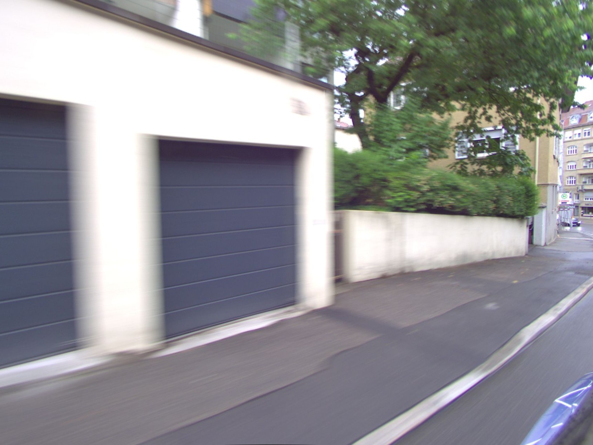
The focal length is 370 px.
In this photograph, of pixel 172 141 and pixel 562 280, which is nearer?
pixel 172 141

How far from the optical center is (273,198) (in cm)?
519

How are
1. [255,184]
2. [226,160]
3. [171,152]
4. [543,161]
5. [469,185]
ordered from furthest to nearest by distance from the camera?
[543,161] → [469,185] → [255,184] → [226,160] → [171,152]

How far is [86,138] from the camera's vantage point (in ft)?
10.8

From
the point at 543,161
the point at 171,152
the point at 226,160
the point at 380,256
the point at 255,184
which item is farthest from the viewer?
the point at 543,161

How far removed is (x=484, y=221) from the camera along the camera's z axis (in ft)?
37.9

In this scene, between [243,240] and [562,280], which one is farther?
[562,280]

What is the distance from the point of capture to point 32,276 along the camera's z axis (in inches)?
124

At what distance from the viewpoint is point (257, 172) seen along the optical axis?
4.91 meters

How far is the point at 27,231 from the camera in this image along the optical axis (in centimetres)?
313

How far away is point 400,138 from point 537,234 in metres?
13.5

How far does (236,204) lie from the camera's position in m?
4.74

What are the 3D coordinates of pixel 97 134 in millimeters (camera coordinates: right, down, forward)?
(-1889, -804, 3354)

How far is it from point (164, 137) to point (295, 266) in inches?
103

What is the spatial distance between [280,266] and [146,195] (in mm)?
2135

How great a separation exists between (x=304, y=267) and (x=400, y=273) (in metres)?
3.64

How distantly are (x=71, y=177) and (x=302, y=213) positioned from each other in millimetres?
3089

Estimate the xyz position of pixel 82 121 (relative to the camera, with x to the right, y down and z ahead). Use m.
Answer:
(-2.01, -0.91, 3.31)

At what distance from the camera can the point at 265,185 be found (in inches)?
198

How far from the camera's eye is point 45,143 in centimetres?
319

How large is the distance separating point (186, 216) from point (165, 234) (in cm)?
32

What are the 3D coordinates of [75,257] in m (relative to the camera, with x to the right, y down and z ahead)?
(-2.12, 0.33, 3.41)

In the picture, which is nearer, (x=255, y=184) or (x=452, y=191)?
(x=255, y=184)
